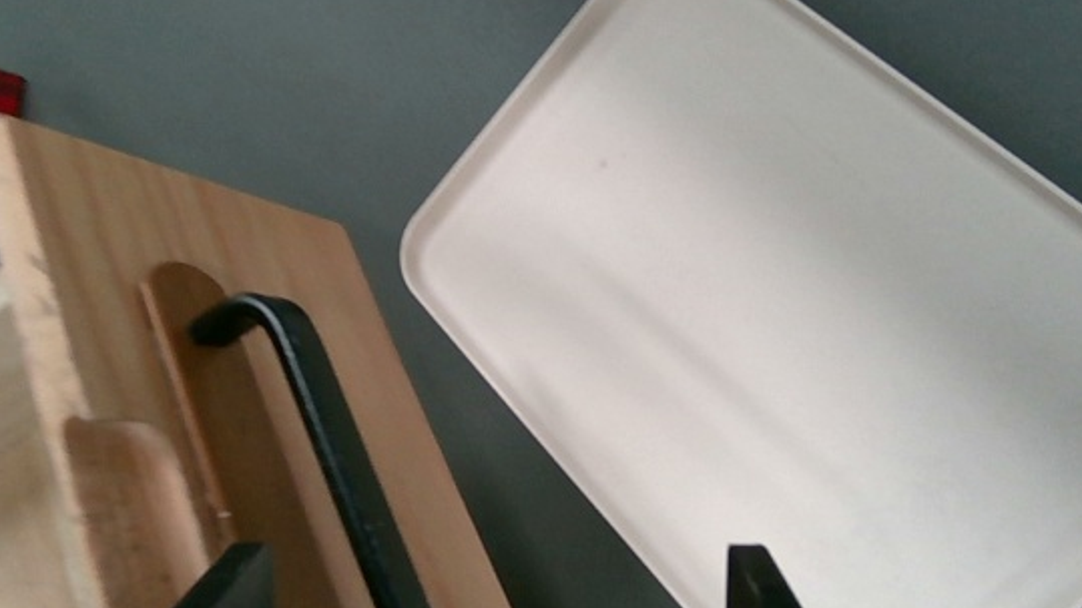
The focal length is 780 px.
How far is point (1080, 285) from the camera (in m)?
0.340
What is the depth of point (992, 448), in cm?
35.0
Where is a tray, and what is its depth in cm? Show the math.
Pixel: (791, 318)
Edges: (644, 558), (985, 136)
Size in the image = sqrt((985 - 644)^2 + (558 - 136)^2) = 543 px
Actual size ≈ 26.8 cm
Depth = focal length * actual size / size in the image = 780 * 26.8 / 543 = 38.5 cm
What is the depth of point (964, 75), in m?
0.366
